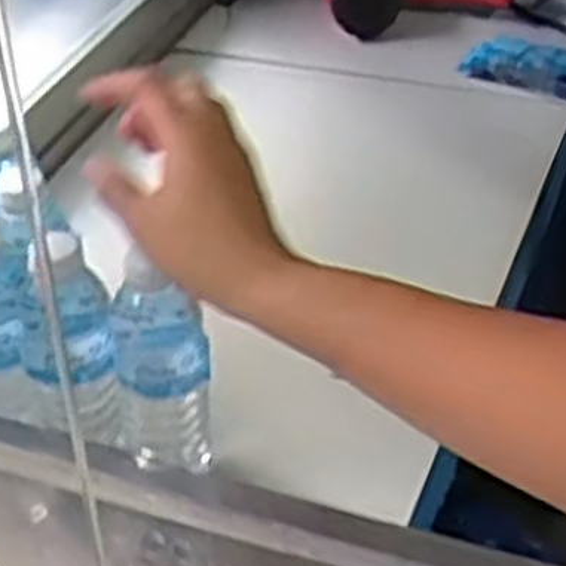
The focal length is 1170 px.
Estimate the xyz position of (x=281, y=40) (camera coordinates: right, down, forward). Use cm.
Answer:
(-0.3, -25.1, 124.6)

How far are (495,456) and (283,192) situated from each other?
2.294 ft

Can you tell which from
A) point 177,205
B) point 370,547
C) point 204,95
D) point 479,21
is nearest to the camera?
point 177,205

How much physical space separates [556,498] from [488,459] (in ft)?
0.11

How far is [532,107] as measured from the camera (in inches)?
45.12

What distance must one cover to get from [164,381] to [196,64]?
596mm

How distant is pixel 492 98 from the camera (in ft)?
3.79

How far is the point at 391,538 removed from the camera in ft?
2.21

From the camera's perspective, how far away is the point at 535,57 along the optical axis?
1135 mm

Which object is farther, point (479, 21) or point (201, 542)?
point (479, 21)

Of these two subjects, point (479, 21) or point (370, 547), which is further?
point (479, 21)

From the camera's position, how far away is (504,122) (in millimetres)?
1150

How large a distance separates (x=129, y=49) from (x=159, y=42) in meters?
0.04

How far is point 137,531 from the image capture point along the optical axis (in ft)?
2.28

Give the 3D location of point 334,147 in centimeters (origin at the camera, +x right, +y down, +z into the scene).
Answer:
(5.0, -13.1, 116.0)

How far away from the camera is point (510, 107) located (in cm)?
114.9

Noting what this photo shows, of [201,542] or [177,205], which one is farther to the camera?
[201,542]

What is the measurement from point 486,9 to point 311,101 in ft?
0.76

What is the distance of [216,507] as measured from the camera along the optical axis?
696mm

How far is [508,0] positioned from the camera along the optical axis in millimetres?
1265

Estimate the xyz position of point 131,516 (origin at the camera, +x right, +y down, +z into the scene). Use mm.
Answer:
(-92, 142, 700)

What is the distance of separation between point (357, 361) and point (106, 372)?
239mm

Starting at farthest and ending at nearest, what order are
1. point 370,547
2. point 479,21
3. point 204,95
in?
point 479,21 → point 370,547 → point 204,95
